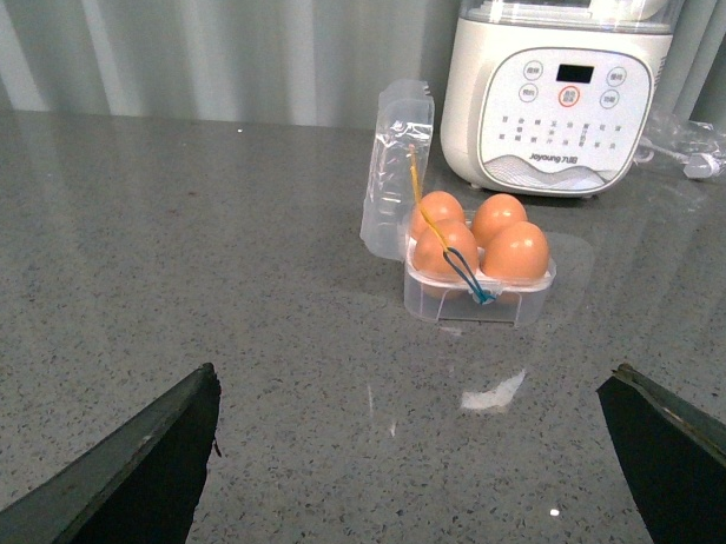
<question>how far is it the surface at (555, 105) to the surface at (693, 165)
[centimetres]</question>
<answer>29.5 cm</answer>
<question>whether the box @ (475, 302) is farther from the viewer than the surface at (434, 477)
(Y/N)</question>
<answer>Y</answer>
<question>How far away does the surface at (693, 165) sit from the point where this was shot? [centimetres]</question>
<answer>59.6 cm</answer>
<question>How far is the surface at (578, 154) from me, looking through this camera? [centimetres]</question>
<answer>45.4 cm</answer>
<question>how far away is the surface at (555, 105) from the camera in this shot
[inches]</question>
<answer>17.1 in</answer>
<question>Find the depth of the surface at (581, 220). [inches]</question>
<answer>18.5 in</answer>
